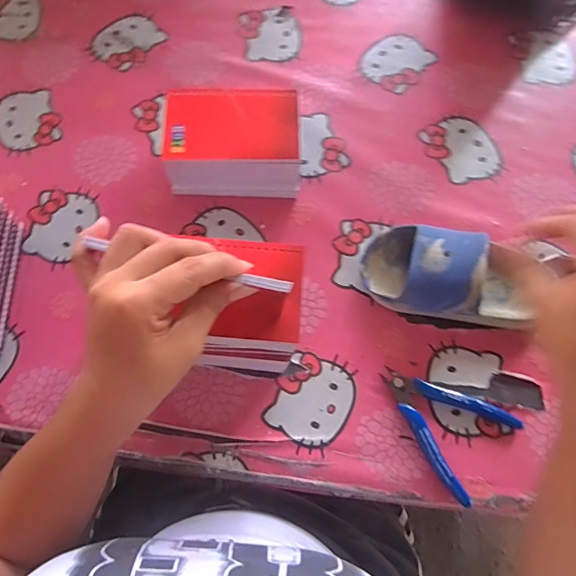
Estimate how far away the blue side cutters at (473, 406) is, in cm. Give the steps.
Edges: (389, 369), (470, 507)
True span ≈ 14.1 cm
Span in the image = √((470 − 389)² + (507 − 369)²) = 160 px
Focal length ≈ 440 px
Depth = focal length × true span ÷ span in the image = 440 × 14.1 ÷ 160 = 38.8 cm
